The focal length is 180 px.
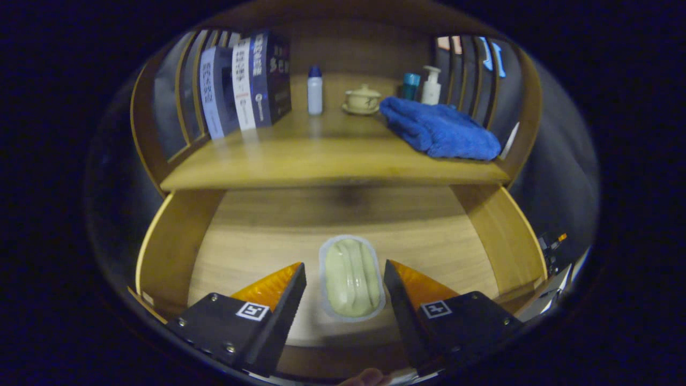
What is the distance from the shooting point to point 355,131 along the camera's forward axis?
0.861 ft

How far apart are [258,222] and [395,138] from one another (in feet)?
0.871

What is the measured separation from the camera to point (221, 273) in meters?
0.183

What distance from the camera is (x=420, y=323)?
0.184 feet

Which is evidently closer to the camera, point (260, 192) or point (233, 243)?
point (233, 243)

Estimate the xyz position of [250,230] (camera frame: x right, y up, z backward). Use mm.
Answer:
(-153, -56, -246)

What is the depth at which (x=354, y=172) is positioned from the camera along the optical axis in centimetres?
17.0

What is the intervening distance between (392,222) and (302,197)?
163 millimetres

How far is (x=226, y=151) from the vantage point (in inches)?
8.00

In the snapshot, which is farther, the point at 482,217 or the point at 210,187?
the point at 482,217

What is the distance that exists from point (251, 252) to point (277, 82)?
354 mm

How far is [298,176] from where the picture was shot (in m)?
0.163

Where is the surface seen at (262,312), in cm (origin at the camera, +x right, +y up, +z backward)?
(-4.1, -6.3, -6.1)

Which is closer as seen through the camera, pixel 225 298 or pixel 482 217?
pixel 225 298

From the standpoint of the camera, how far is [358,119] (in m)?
0.319

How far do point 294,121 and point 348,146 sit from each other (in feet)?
0.535

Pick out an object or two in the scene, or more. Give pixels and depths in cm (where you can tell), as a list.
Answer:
- books [241, 80]
- countertop [321, 161]: 18.4 cm
- blue towel [439, 131]: 17.8 cm
- drawer [257, 241]: 23.3 cm
- pale green packet [351, 279]

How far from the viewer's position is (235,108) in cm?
25.7
